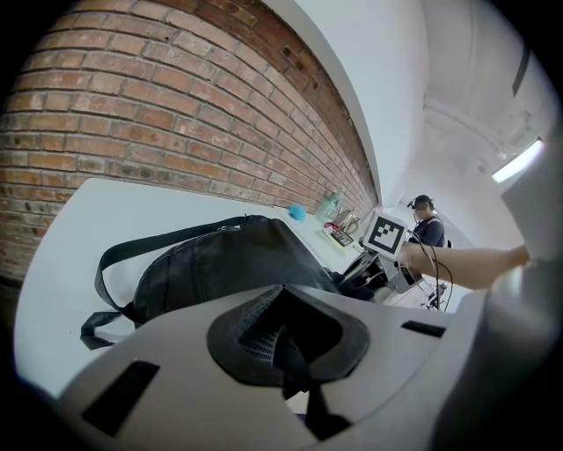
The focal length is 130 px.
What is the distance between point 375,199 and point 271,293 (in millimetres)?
2944

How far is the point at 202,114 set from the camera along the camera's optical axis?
30.6cm

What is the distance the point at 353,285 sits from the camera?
22.9 cm

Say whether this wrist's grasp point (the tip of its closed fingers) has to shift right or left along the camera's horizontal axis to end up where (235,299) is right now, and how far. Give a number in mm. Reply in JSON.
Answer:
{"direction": "left", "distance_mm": 40}

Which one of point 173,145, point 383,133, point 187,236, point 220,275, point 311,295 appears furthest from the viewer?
point 383,133

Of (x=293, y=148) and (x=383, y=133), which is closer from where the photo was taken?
(x=293, y=148)

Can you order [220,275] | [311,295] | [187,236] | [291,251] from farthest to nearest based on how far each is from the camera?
[187,236], [291,251], [220,275], [311,295]

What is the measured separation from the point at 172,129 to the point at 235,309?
49.1 centimetres

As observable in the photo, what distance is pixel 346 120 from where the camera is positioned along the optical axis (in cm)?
63.6

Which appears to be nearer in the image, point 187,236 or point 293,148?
point 187,236

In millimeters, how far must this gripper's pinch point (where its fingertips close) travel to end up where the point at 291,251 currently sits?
116

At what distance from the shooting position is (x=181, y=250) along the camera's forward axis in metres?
0.193

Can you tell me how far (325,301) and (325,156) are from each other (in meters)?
0.854

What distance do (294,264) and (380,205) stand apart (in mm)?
3410

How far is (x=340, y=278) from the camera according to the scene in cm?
26.1

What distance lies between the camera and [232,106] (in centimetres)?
33.6

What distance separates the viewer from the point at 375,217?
20.5cm

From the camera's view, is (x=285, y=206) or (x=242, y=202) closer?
(x=242, y=202)

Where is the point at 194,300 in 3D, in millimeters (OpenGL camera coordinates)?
(-112, -100, -140)

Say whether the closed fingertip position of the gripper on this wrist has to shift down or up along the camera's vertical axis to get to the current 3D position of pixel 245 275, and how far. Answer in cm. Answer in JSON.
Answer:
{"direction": "down", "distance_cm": 2.2}

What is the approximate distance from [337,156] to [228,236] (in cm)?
89.4

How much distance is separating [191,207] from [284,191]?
492 mm

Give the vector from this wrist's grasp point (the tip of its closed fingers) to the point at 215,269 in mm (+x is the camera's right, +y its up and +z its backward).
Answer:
(-107, -16, -73)

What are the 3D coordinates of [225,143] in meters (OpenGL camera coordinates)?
(-0.196, 0.282, -0.407)

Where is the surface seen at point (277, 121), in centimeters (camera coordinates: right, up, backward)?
(-1.6, 40.5, -45.8)

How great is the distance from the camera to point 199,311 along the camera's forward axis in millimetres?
64

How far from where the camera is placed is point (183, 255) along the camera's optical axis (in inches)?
7.44
